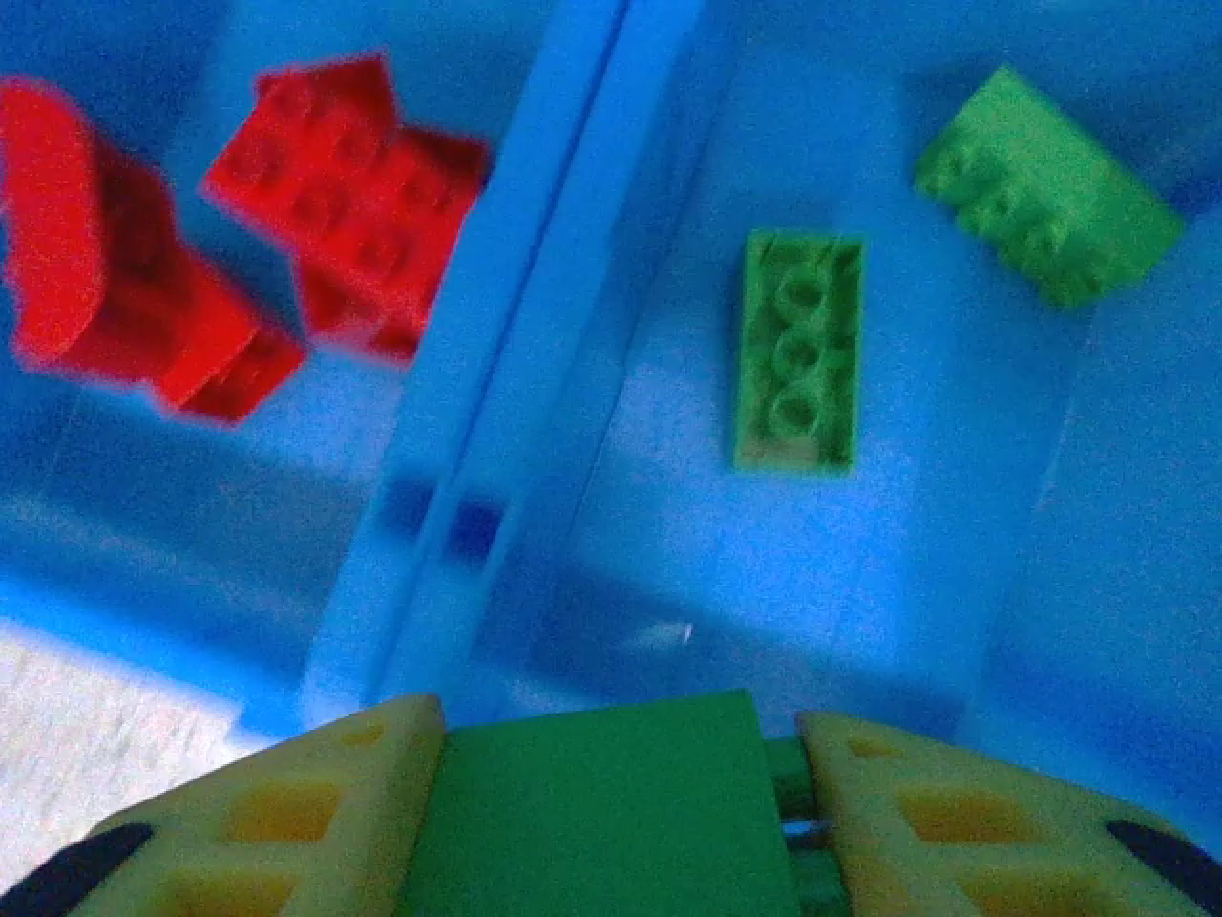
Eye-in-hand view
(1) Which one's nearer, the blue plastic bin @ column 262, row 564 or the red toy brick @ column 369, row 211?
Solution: the red toy brick
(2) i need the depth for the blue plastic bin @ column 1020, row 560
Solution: 21.6 cm
